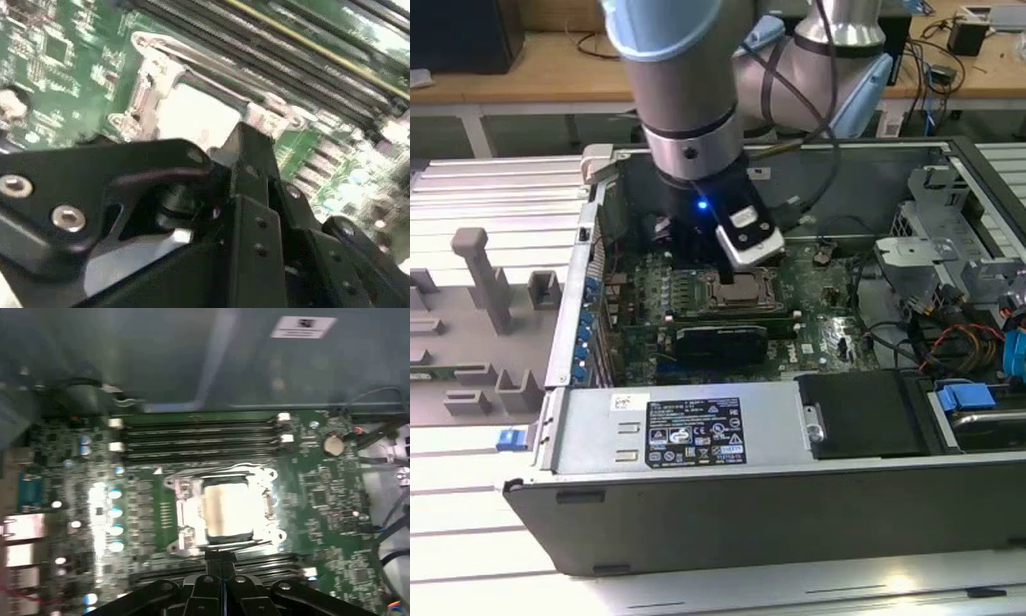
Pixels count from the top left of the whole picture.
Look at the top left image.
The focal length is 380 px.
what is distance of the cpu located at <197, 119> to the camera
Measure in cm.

20.1cm

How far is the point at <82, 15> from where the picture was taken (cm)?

19.3cm

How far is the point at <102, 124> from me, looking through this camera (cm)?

22.8cm

